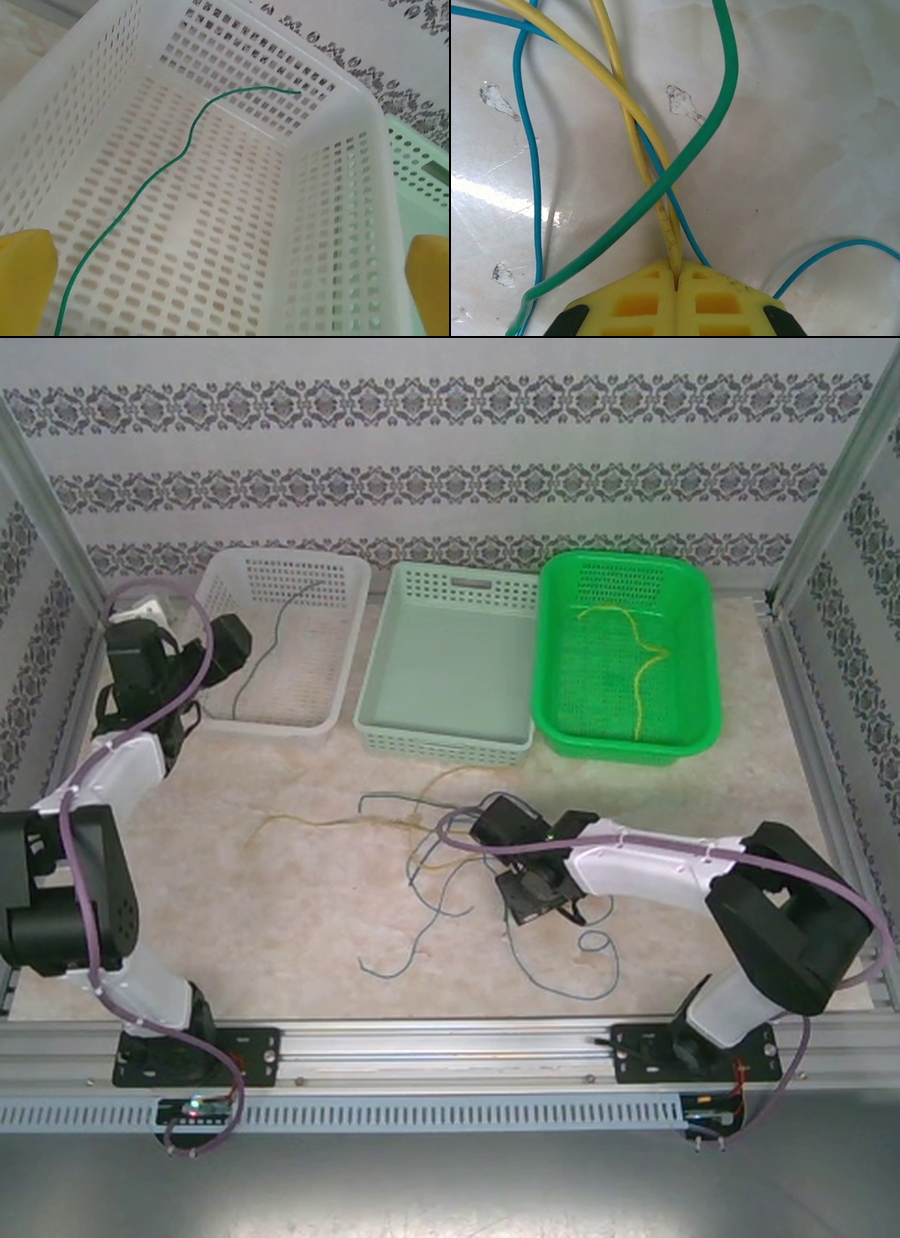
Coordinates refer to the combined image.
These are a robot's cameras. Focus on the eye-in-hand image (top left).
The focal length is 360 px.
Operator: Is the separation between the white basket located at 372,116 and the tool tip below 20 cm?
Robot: No
